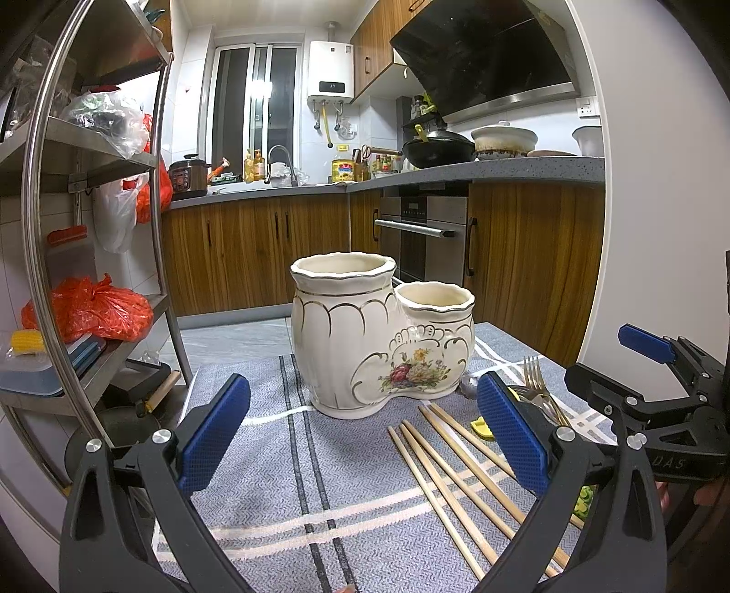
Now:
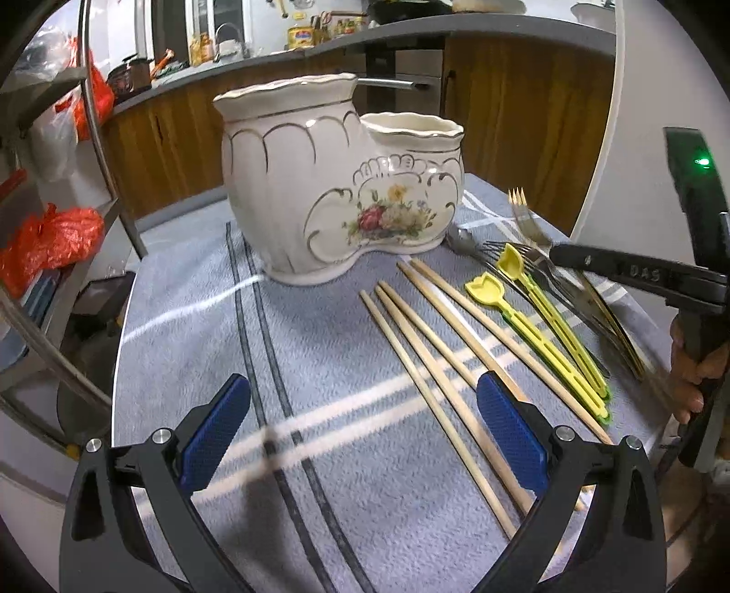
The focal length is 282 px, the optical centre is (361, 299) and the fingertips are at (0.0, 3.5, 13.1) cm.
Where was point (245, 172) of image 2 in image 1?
[312, 332]
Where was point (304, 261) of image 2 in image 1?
[347, 402]
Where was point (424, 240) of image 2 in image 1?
[440, 389]
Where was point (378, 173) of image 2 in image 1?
[407, 340]
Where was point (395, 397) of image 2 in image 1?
[408, 502]
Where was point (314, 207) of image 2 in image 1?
[360, 366]
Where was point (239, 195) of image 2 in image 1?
[304, 346]
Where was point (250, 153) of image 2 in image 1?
[318, 319]
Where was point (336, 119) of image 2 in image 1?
[380, 301]
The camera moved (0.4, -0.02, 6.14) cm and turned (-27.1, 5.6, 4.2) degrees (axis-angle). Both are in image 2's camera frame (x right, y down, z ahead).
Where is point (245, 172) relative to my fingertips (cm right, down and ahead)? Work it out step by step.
In image 1: (312, 332)
Lens distortion: too large to triangulate
Estimated depth ≈ 12.7 cm
Right of the camera ≈ -6.0 cm
Down from the camera ≈ -6.6 cm
From the fingertips = (right, down, depth) - fingertips = (-6.0, -6.6, 12.7) - (0.0, 3.5, 13.1) = (-6.0, -10.1, -0.4) cm
Between the fingers? no
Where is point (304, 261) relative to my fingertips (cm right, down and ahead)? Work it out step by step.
In image 1: (347, 402)
Lens distortion: small
Without the rotation = (347, 402) rotated by (27.1, -5.6, -4.2) degrees = (323, 266)
Disparity in x = 323 - 304 = 19 px
Pixels from centre = 323 - 361 = -38 px
Depth = (focal length · move right - pixels from centre · move ahead) / disparity = (282 · 0.4 - (-38) · 6.14) / 19 = (112.8 - (-233.32)) / 19 = 346.12 / 19 = 18.2 cm
Right of the camera = (x - centre x) · depth / focal length = (304 - 361) · 18.2 / 282 = -3.7 cm
Down from the camera = (y - centre y) · depth / focal length = (261 - 299) · 18.2 / 282 = -2.5 cm
From the fingertips = (right, down, depth) - fingertips = (-3.7, -2.5, 18.2) - (0.0, 3.5, 13.1) = (-3.7, -6.0, 5.1) cm
Between the fingers? no
